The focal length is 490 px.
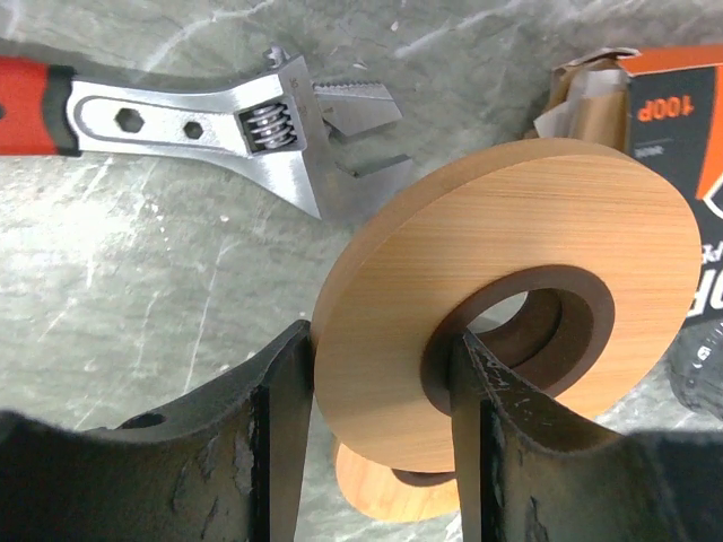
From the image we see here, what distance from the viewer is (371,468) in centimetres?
26.1

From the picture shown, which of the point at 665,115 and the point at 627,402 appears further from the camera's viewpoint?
the point at 627,402

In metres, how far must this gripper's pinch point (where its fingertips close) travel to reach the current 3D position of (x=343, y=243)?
0.09

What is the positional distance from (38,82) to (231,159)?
6.2 cm

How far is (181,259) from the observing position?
0.702ft

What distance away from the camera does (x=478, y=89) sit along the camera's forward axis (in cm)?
21.3

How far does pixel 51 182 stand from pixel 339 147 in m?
0.11

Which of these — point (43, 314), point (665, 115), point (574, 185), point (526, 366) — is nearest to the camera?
point (574, 185)

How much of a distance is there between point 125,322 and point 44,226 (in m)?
0.05

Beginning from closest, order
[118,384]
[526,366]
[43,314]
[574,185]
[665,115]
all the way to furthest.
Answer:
1. [574,185]
2. [526,366]
3. [665,115]
4. [43,314]
5. [118,384]

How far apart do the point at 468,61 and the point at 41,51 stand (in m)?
0.16

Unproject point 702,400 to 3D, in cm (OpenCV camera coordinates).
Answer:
(22.9, 8.7, 30.5)

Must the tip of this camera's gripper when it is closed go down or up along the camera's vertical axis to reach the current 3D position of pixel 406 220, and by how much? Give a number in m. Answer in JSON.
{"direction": "up", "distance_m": 0.029}

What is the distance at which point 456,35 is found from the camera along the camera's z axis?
0.20 m

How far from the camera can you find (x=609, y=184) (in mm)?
112

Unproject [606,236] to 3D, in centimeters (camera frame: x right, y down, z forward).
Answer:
(6.3, -0.9, 12.1)

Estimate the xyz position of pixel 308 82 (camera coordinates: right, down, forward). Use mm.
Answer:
(-19, -70, 183)

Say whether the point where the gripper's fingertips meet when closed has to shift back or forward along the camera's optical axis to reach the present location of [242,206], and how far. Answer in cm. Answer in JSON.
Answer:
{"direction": "forward", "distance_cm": 6.1}

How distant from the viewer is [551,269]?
0.12 m

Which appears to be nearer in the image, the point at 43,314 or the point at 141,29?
the point at 141,29

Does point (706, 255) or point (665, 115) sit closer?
point (665, 115)

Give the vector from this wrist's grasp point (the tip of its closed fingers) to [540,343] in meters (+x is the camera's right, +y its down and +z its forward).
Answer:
(0.053, 0.006, 0.010)

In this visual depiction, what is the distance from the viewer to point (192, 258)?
215mm

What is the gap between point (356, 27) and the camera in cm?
19.1

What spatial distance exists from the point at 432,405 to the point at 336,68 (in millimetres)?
135

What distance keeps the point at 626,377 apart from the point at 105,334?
0.21 meters

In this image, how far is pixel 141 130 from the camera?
0.585 ft
